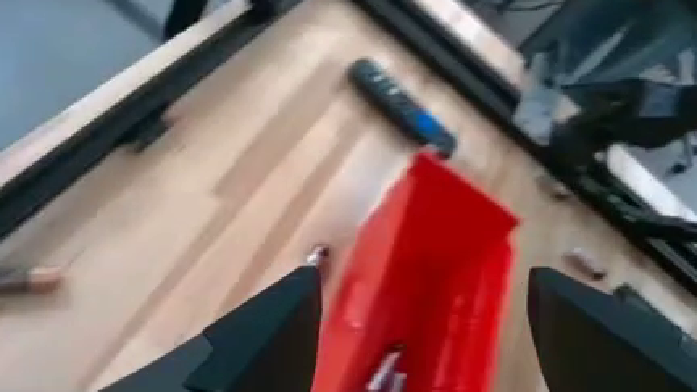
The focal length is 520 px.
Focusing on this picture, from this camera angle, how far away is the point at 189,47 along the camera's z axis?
1.513ft

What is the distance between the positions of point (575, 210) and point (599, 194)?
0.045m

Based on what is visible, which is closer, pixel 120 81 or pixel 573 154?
pixel 120 81

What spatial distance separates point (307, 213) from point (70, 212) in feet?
0.569

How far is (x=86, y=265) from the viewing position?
0.342 m

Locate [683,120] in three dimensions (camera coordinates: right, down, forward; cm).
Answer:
(34.8, -7.9, 51.8)

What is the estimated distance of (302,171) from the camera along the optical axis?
0.463 metres

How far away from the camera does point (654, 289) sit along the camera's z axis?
0.635 meters

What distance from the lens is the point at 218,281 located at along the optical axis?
378mm

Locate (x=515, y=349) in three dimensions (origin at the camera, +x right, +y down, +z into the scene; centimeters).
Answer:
(15.7, 14.4, 48.0)

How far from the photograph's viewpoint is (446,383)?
1.152ft

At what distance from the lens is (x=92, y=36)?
146.0 centimetres

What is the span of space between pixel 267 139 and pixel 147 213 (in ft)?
0.411

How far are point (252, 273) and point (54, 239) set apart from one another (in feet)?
0.425

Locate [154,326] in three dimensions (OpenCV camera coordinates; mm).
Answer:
(-124, 84, 343)

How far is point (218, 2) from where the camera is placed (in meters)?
0.524

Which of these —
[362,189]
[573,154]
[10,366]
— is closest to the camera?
[10,366]

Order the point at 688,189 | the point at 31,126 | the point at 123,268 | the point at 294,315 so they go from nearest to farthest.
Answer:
the point at 294,315 < the point at 123,268 < the point at 31,126 < the point at 688,189

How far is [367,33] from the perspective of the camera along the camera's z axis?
0.605 metres

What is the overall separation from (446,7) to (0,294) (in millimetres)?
613

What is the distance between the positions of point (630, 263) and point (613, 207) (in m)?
0.074

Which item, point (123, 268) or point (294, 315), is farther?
point (123, 268)

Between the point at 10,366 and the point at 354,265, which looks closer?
the point at 10,366
